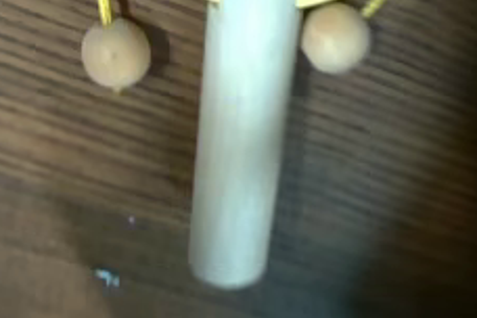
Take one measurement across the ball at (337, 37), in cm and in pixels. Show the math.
Actual size ≈ 1.1 cm
Endpoints: (302, 37), (369, 37)
Apparent size = 369 - 302 = 67 px
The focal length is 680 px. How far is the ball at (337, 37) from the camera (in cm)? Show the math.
Depth = focal length * actual size / apparent size = 680 * 1.1 / 67 = 11.2 cm
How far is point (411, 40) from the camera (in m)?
0.123
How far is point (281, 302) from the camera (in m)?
0.151
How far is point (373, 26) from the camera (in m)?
0.121
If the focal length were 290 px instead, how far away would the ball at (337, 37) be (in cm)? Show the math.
Depth = focal length * actual size / apparent size = 290 * 1.1 / 67 = 4.8 cm
